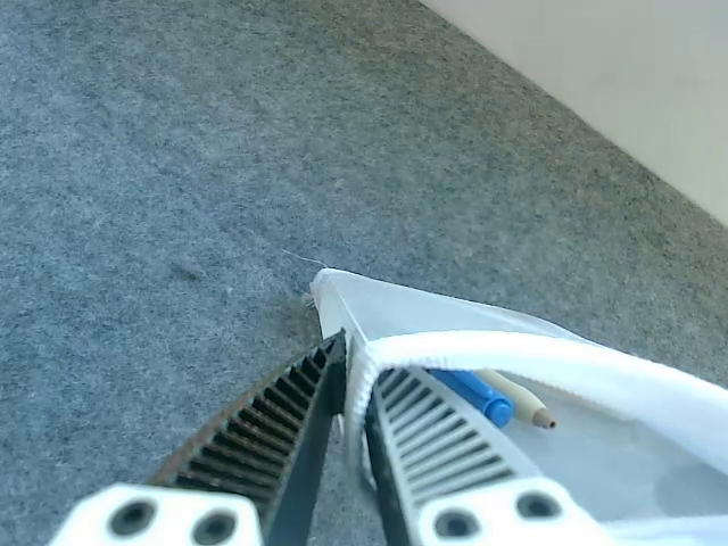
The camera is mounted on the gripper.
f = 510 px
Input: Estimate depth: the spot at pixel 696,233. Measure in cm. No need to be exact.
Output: 45 cm.
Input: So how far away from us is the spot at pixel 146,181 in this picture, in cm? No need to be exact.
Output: 34 cm.
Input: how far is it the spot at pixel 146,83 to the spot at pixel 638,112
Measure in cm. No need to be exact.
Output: 39 cm.
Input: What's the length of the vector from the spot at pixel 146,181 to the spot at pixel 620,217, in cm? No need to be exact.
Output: 37 cm.
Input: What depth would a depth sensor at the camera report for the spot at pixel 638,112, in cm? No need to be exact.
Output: 42 cm.
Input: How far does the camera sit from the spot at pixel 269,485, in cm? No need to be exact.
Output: 9 cm.
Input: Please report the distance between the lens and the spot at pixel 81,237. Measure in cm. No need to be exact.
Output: 31 cm.
